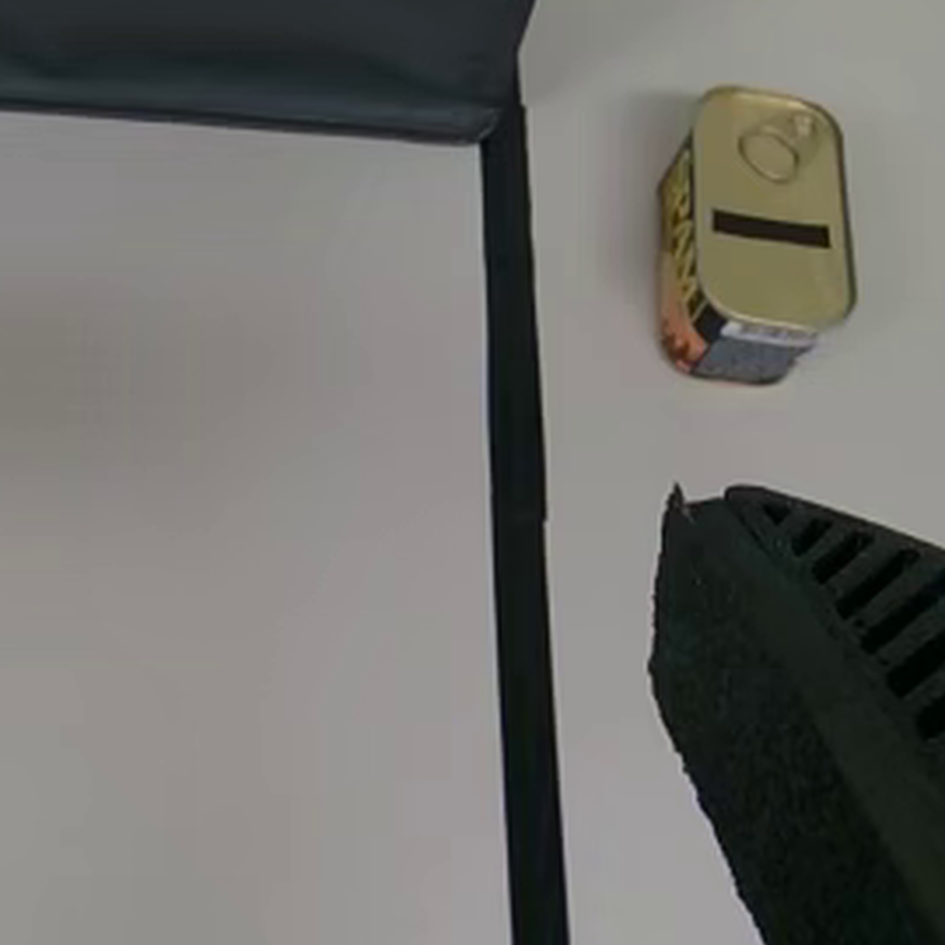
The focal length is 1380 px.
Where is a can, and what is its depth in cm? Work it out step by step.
Position in the image: (754, 218)
Edges: (757, 92), (757, 383)
Apparent size = 383 - 92 = 291 px
Physical size ≈ 10.8 cm
Depth = focal length * physical size / apparent size = 1380 * 10.8 / 291 = 51.2 cm
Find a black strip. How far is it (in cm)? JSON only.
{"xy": [512, 323], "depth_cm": 50.8}
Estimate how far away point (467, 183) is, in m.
0.534
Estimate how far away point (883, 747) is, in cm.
8.1
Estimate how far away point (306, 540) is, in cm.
46.5
